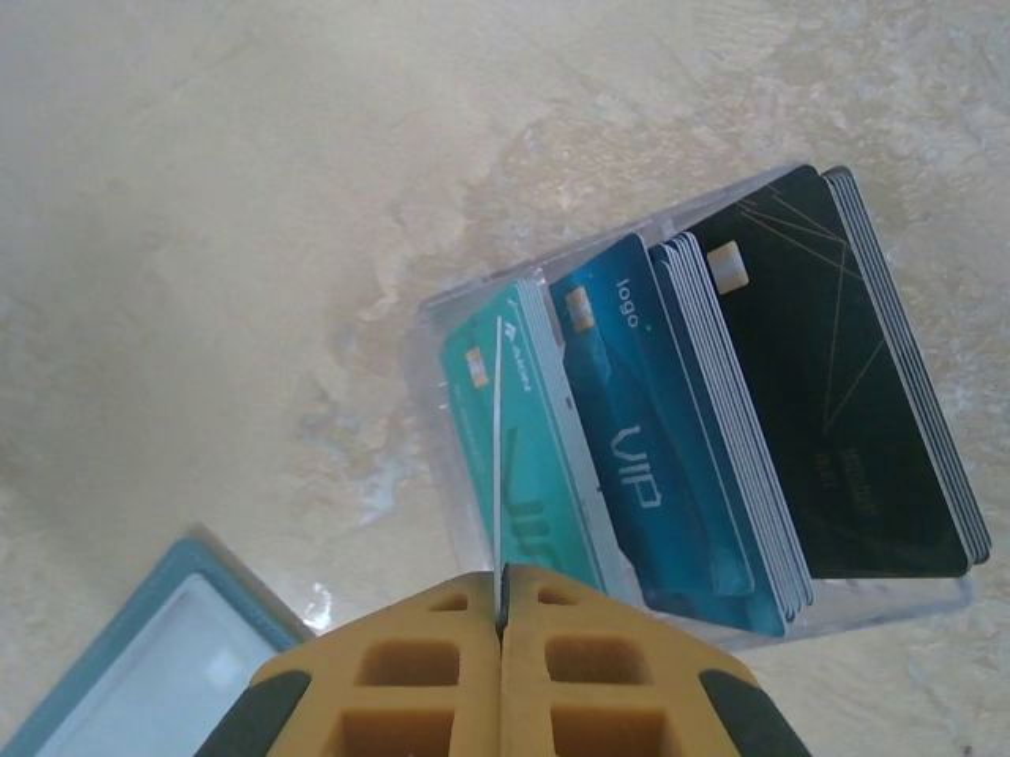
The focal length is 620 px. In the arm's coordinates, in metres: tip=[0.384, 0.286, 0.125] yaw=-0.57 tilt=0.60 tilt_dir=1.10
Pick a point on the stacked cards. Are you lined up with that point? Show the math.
Stacked cards: pixel (632, 428)
Where the gripper would land if lowered straight down: (525, 538)
Gap right in the picture ~ 0.027 m
Gap up in the picture ~ 0.028 m
Picture right, in the arm's axes = (cos(yaw), sin(yaw)) = (cos(-0.57), sin(-0.57)) = (0.842, -0.540)
Picture up, in the arm's axes = (-sin(yaw), cos(yaw)) = (0.540, 0.842)
Move = gap right * picture right + gap up * picture up = 0.027 * (0.842, -0.540) + 0.028 * (0.540, 0.842) = (0.038, 0.009) m
Target = tip + move = (0.384, 0.286) + (0.038, 0.009) = (0.422, 0.295) m
Length of the move = sqrt(0.038**2 + 0.009**2) = 0.039 m
Lined up (within 0.02 m)? 0.039 >= 0.02, so no
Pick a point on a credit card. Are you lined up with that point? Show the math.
Credit card: pixel (508, 473)
Where the gripper would land if lowered straight down: (525, 538)
Gap right in the picture ~ -0.004 m
Gap up in the picture ~ 0.016 m
Picture right, in the arm's axes = (cos(yaw), sin(yaw)) = (cos(-0.57), sin(-0.57)) = (0.842, -0.540)
Picture up, in the arm's axes = (-sin(yaw), cos(yaw)) = (0.540, 0.842)
Move = gap right * picture right + gap up * picture up = -0.004 * (0.842, -0.540) + 0.016 * (0.540, 0.842) = (0.005, 0.016) m
Target = tip + move = (0.384, 0.286) + (0.005, 0.016) = (0.389, 0.302) m
Length of the move = sqrt(0.005**2 + 0.016**2) = 0.017 m
Lined up (within 0.02 m)? 0.017 < 0.02, so yes
